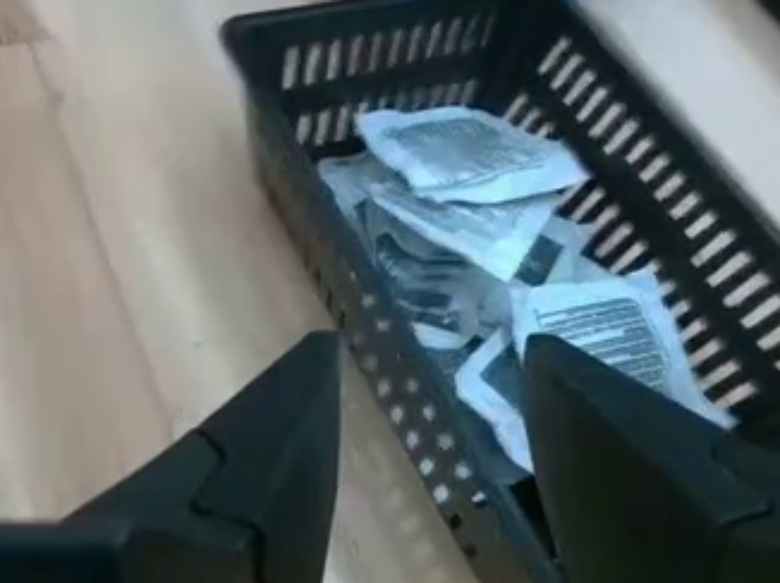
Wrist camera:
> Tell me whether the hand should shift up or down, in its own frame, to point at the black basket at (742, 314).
Down.
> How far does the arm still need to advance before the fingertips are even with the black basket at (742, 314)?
~8.9 centimetres.
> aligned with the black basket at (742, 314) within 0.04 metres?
No.
